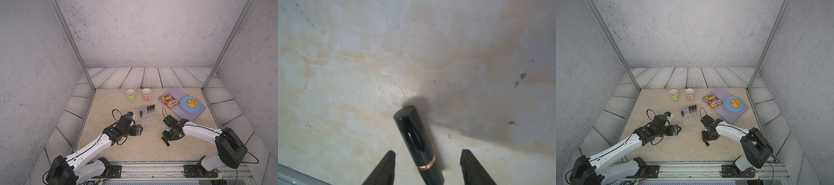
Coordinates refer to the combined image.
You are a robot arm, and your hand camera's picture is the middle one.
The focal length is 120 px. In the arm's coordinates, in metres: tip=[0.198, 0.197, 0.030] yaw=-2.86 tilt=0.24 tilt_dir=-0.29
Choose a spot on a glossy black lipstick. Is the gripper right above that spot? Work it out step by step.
Glossy black lipstick: at (417, 140)
Going straight down, the gripper lands at: (431, 142)
Gap right in the picture ≈ -0.011 m
Gap up in the picture ≈ 0.006 m
Picture right, in the arm's axes = (cos(yaw), sin(yaw)) = (cos(-2.86), sin(-2.86)) = (-0.961, -0.278)
Picture up, in the arm's axes = (-sin(yaw), cos(yaw)) = (0.278, -0.961)
Move = gap right · picture right + gap up · picture up = -0.011 · (-0.961, -0.278) + 0.006 · (0.278, -0.961) = (0.012, -0.003) m
Target = tip + move = (0.198, 0.197) + (0.012, -0.003) = (0.210, 0.194) m
Length of the move = √(0.012² + (-0.003)²) = 0.012 m
Lined up (within 0.02 m)? 0.012 < 0.02, so yes
